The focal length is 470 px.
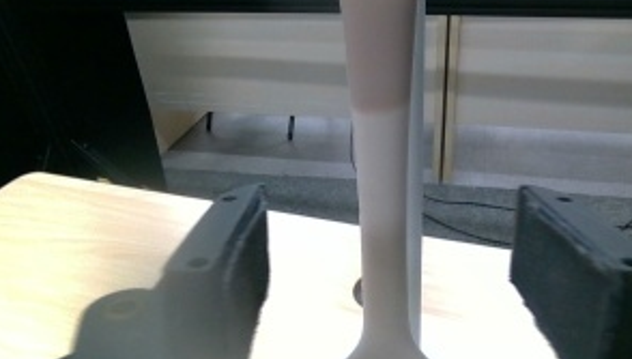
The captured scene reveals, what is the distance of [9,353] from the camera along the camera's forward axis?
42.8 centimetres

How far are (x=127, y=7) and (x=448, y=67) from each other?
927 millimetres

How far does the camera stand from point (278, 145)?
209.6 centimetres

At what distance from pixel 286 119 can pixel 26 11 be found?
3.749ft

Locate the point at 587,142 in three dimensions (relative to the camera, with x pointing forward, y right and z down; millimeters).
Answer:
(1748, 1063, -143)

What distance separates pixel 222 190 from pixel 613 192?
1.42 m

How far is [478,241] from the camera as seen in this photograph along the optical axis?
4.742 ft

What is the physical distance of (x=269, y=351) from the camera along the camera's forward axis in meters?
0.39

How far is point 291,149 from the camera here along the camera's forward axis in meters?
2.05

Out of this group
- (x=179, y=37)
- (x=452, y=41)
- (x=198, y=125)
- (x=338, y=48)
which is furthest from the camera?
(x=198, y=125)

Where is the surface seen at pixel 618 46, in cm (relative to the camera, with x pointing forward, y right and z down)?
(125.5, 85.0, -37.5)

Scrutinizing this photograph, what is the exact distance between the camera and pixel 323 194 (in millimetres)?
1763

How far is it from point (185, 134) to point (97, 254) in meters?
1.80

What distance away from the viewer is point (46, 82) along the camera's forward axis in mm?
1486

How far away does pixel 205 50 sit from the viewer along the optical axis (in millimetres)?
1693

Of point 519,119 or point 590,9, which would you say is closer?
point 590,9

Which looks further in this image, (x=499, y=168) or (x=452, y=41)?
(x=499, y=168)
